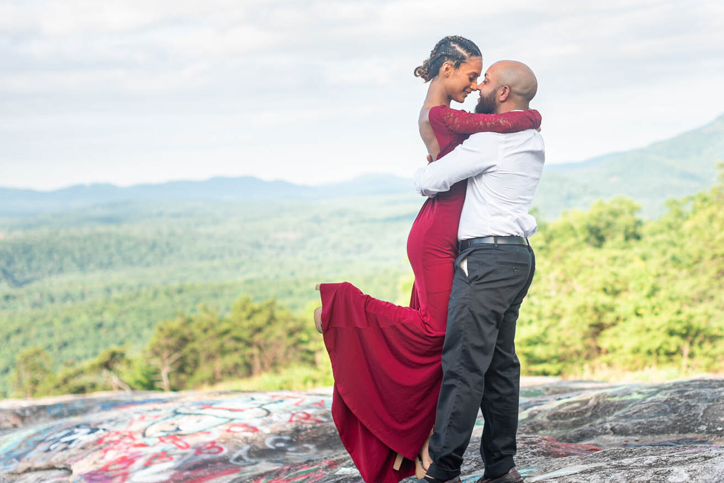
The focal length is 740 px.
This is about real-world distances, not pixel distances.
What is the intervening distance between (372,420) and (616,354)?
76.4 feet

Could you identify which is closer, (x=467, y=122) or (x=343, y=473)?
(x=467, y=122)

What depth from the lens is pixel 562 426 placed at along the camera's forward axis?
7071 millimetres

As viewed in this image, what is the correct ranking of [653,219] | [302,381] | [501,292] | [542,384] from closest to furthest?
[501,292], [542,384], [302,381], [653,219]

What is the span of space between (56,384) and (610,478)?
44.6 m

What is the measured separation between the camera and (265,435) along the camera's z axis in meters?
8.39

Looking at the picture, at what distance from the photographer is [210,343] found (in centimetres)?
4986

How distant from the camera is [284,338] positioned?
50.4 metres

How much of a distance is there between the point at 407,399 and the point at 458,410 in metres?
0.53

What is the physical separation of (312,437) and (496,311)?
490 cm

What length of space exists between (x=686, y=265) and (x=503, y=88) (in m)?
43.9

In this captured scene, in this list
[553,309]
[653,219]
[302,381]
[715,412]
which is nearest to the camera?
[715,412]

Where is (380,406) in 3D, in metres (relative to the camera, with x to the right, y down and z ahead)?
(0.12, 1.02, 4.62)

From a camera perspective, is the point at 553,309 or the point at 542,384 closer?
the point at 542,384

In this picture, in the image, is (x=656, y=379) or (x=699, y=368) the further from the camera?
(x=699, y=368)

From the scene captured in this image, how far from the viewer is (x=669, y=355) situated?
80.9 ft

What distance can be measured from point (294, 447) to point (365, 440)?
12.1 ft

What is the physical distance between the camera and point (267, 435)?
8.39m

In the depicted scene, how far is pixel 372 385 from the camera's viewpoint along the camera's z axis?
15.2 ft

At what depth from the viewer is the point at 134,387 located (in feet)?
145

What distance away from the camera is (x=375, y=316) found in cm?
456

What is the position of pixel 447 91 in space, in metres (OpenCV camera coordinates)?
(0.52, -0.90, 4.37)

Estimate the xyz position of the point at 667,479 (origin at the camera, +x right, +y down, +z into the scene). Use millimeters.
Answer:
(1600, 1250, 3782)
